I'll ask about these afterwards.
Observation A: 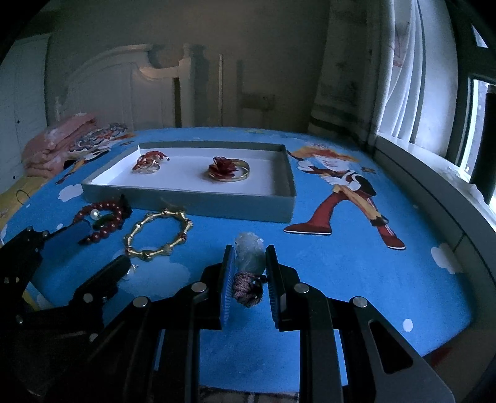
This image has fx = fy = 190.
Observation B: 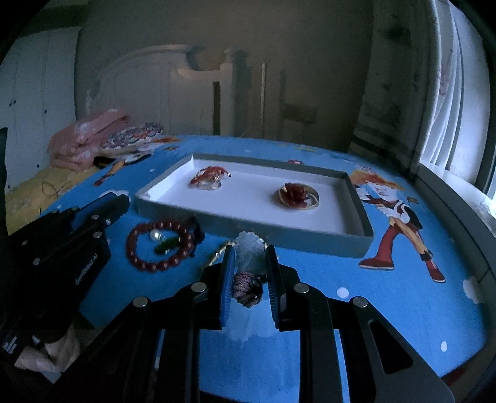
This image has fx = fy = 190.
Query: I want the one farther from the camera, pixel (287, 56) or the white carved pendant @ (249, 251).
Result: pixel (287, 56)
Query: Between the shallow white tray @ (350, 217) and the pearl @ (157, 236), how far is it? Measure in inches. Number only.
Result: 9.8
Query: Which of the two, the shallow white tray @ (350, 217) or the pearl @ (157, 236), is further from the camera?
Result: shallow white tray
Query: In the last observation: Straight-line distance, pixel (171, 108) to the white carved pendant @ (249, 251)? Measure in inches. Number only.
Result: 47.4
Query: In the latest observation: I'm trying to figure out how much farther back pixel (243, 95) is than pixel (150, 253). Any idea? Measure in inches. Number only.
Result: 28.9
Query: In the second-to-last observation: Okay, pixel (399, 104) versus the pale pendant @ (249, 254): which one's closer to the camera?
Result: pale pendant @ (249, 254)
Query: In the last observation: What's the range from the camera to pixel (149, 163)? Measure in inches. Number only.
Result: 15.7
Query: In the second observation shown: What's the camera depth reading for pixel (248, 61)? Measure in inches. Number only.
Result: 32.0
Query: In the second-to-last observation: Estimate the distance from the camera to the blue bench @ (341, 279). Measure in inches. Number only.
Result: 5.5
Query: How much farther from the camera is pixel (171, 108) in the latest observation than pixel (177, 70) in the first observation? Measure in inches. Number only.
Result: 8.5
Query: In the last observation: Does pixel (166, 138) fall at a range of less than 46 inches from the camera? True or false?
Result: True.
